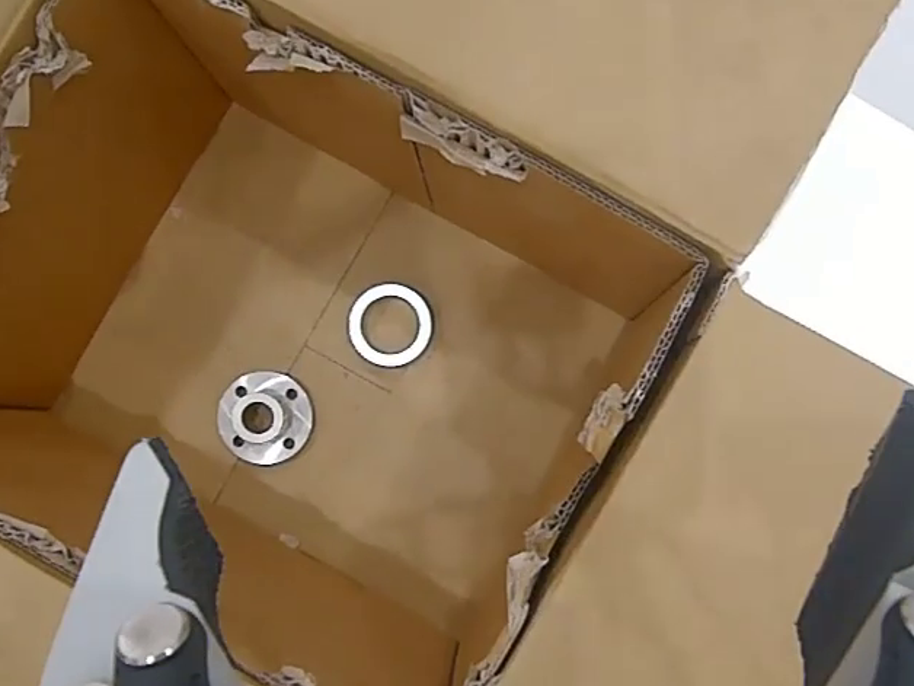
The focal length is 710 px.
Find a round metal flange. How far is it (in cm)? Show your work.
Position in the image: (262, 417)
Edge pixels: (217, 418), (313, 418)
Size in the image = 313 - 217 = 96 px
Real size ≈ 5.8 cm
Depth = focal length · real size / size in the image = 710 · 5.8 / 96 = 42.9 cm
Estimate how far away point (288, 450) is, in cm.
42.5
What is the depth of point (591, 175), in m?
0.287
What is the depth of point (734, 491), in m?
0.283
